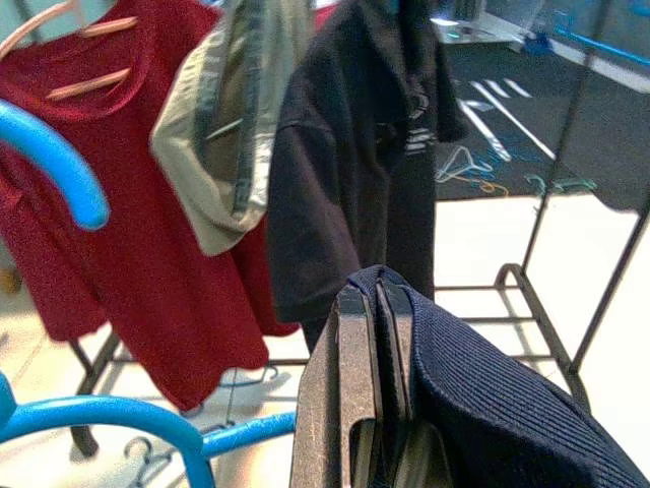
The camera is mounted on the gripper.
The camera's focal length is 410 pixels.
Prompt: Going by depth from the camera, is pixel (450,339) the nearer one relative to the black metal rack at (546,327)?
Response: Yes.

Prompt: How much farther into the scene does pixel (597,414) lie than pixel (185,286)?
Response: 0.198 m.

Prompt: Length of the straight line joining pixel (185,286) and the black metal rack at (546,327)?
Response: 0.716 m.

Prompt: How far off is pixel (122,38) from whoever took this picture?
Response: 0.480 m.

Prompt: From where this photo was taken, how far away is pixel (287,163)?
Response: 0.377 m.

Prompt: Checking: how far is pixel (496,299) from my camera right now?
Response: 1.031 m.

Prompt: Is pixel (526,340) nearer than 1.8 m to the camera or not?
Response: Yes.

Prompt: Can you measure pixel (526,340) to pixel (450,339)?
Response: 1.001 m.

